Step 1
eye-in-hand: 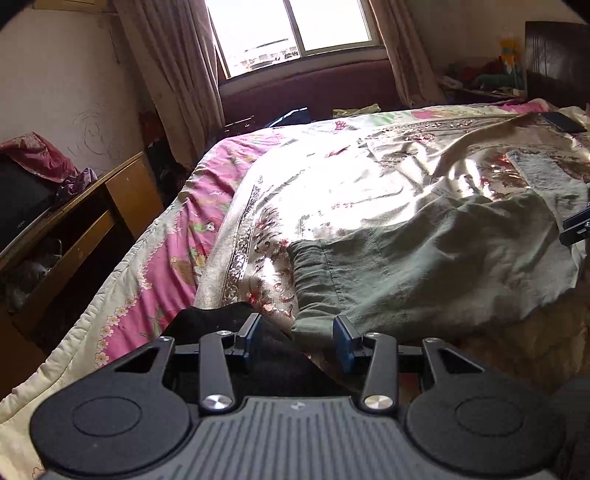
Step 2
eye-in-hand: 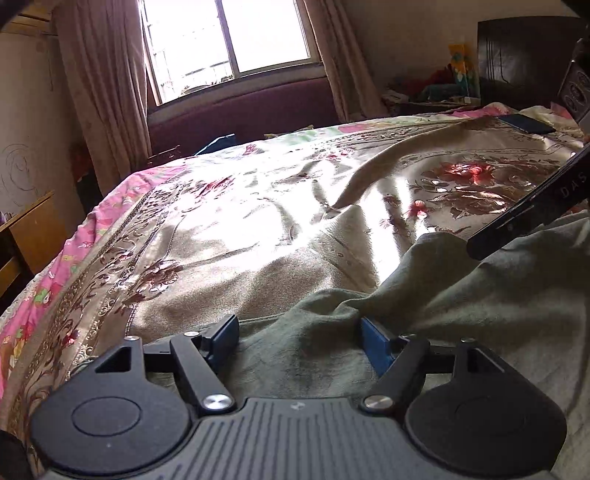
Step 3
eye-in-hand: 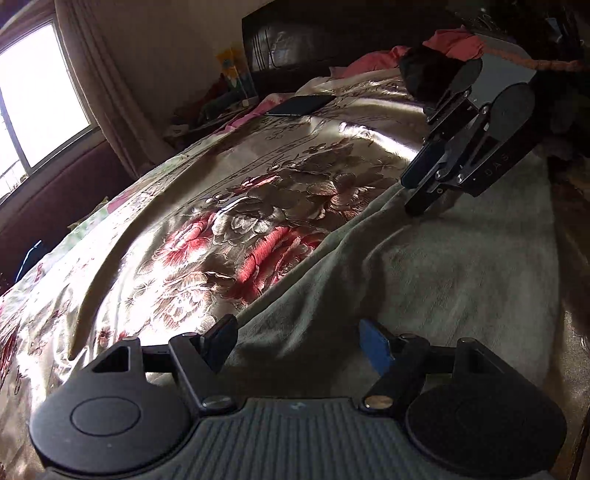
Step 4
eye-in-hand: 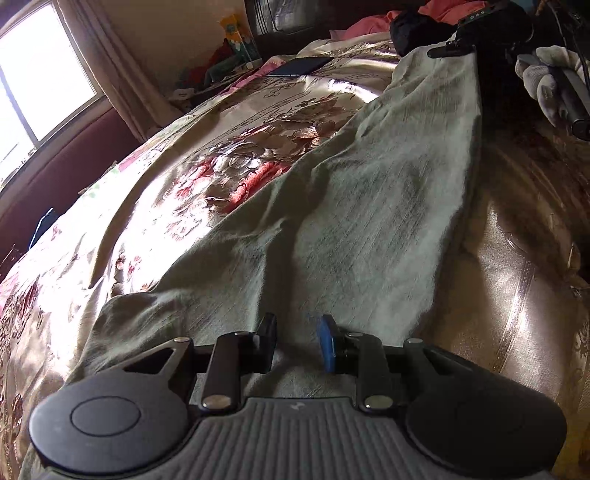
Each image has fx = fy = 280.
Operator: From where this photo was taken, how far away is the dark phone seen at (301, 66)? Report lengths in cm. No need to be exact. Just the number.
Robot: 79
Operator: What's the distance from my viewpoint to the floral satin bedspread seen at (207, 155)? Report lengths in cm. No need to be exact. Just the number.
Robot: 43
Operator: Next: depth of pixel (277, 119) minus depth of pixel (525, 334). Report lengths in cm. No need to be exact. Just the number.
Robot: 35
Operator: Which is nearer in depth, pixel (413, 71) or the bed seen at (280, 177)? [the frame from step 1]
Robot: bed seen at (280, 177)
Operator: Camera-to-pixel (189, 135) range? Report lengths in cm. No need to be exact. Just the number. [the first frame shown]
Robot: 194
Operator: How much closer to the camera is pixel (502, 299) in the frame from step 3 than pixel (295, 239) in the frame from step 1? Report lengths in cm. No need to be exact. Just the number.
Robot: 27
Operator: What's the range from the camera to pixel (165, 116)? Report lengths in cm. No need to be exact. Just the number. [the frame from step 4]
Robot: 162
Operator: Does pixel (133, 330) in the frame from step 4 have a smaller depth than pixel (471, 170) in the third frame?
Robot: No
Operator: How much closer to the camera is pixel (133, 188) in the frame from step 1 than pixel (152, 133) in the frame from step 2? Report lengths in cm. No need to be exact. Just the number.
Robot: 63
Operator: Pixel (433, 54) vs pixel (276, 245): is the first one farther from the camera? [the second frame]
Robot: Yes
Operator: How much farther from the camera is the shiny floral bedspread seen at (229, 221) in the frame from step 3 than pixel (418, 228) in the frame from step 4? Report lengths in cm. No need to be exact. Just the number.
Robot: 16
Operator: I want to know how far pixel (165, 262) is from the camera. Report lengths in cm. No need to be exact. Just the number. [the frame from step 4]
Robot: 26
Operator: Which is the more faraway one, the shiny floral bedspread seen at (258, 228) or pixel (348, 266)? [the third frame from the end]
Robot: shiny floral bedspread seen at (258, 228)
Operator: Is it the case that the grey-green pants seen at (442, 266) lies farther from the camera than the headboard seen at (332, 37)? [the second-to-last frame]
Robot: No
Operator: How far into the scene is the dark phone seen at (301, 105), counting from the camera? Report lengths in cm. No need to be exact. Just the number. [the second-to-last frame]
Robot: 82
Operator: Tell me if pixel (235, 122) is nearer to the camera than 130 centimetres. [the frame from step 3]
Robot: Yes
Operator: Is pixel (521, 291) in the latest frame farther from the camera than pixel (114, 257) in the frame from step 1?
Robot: No
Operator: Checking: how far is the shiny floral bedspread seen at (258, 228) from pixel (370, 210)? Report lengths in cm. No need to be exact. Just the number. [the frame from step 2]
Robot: 13
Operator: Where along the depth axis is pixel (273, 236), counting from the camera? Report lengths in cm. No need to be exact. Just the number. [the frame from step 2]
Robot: 29
